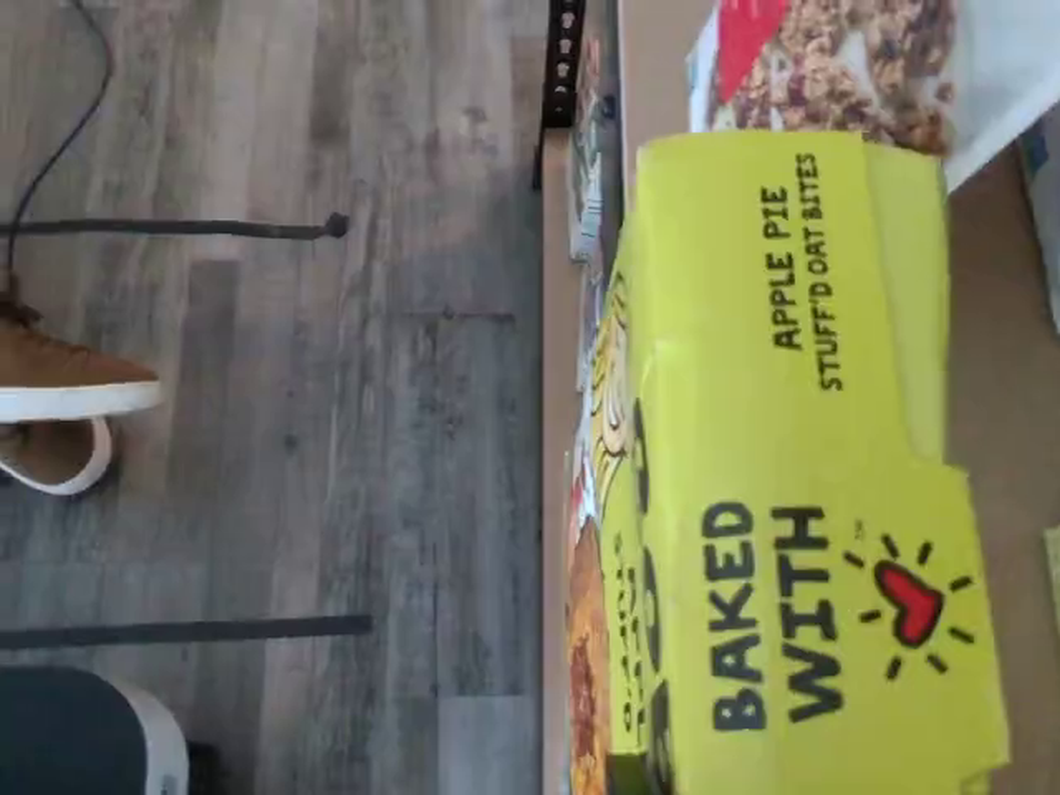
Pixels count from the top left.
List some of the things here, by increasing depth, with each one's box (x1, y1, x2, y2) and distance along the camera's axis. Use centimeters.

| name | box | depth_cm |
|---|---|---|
| granola bag | [689, 0, 1060, 190] | 23.7 |
| brown shoe | [0, 313, 162, 424] | 89.8 |
| brown shoe | [0, 417, 113, 497] | 100.9 |

